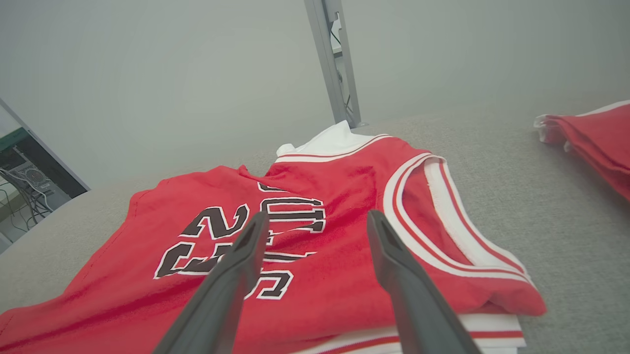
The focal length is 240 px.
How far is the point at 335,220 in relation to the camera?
0.652ft

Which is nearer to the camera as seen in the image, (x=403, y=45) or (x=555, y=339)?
(x=555, y=339)

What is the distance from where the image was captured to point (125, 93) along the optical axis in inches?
26.06

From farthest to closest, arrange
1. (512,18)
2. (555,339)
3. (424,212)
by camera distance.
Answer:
(512,18) → (424,212) → (555,339)

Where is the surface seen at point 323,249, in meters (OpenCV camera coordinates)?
(0.007, 0.055, 0.182)

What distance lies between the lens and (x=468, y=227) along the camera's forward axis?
16.8 centimetres

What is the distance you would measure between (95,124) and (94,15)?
319mm

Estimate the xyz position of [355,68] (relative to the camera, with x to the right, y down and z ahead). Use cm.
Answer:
(10.1, -26.4, 59.1)

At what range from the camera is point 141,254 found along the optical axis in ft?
0.810

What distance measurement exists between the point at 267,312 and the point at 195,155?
2.382ft

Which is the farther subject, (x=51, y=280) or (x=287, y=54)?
(x=287, y=54)

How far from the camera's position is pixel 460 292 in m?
0.130

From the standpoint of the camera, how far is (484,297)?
0.125 metres

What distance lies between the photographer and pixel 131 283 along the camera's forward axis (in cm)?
21.1

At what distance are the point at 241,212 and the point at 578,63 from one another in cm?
77.3

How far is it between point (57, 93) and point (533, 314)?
3.476 feet

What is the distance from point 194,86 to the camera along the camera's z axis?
0.640 metres

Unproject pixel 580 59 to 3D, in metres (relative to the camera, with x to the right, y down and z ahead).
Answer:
(0.592, -0.261, 0.502)

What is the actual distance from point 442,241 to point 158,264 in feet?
0.788

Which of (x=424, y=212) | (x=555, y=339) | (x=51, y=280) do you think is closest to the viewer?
(x=555, y=339)

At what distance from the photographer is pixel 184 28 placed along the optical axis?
21.97 inches

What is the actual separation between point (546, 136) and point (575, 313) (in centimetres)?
17.6

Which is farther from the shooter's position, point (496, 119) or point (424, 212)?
point (496, 119)
